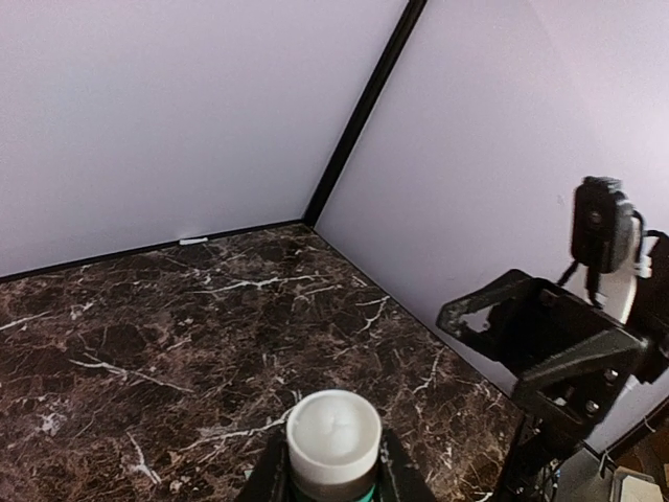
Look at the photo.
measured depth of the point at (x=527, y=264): 0.68 meters
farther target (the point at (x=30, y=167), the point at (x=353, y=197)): The point at (x=353, y=197)
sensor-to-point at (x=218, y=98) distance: 0.55 meters
